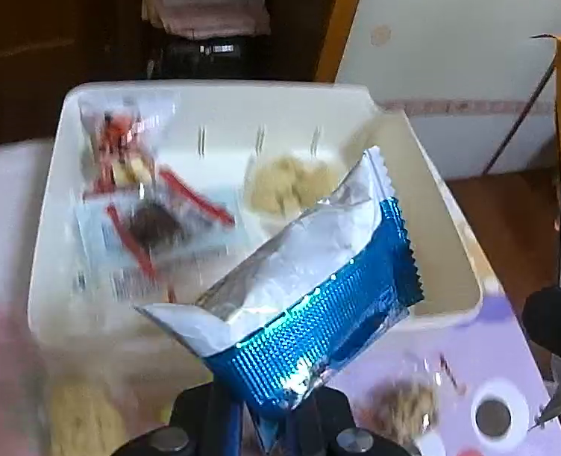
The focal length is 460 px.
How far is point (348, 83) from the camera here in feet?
3.269

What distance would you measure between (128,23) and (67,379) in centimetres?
131.5

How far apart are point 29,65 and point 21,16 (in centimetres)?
19.0

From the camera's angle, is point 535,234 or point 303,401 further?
point 535,234

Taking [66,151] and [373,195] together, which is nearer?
[373,195]

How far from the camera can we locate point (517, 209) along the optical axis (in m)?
1.524

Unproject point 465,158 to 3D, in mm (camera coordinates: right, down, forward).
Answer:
(613, -230, 1425)

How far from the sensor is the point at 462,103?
3.888ft

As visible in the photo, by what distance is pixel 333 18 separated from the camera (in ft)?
2.661

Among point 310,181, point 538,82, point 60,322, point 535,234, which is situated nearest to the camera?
point 60,322

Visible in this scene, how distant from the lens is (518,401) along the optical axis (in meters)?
0.365

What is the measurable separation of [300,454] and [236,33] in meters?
1.099

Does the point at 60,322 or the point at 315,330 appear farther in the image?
the point at 60,322

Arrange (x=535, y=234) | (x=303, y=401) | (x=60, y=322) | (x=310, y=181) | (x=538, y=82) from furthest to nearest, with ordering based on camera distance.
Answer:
(x=535, y=234)
(x=538, y=82)
(x=310, y=181)
(x=60, y=322)
(x=303, y=401)

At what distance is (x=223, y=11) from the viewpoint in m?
1.023

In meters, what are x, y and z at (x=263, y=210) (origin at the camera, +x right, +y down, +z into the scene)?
(-0.016, -0.017, 0.430)

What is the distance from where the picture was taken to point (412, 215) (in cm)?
40.7

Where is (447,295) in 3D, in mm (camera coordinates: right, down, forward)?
(135, 53, 351)

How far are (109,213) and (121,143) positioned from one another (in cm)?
6.1

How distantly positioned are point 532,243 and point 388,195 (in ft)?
5.197

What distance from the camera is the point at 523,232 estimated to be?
146.6 cm

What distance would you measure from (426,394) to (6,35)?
149.5 centimetres

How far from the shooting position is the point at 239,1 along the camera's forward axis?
1.044m
